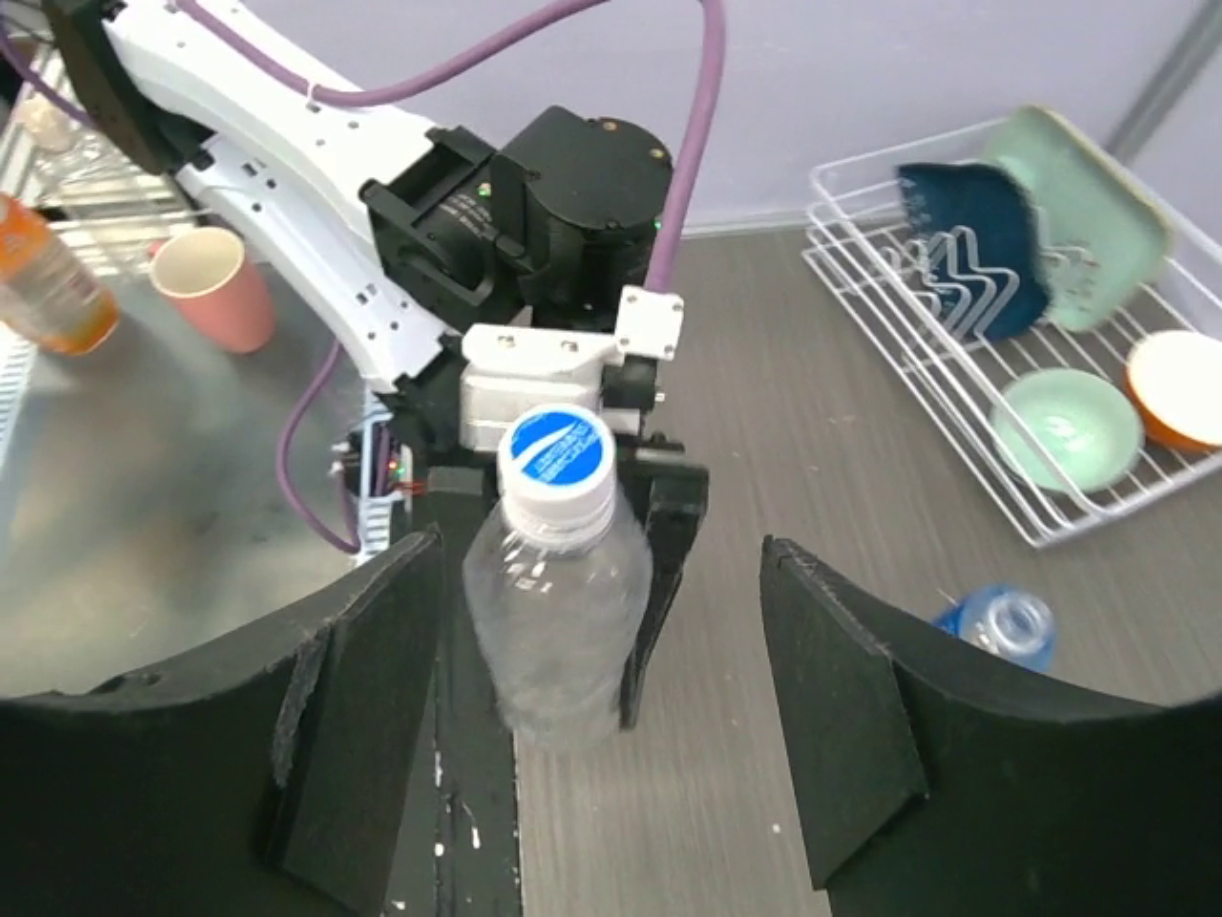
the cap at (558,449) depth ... 7.5 in
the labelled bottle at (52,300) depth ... 27.2 in
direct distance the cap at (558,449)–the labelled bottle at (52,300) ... 28.7 in
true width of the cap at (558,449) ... 1.1 in
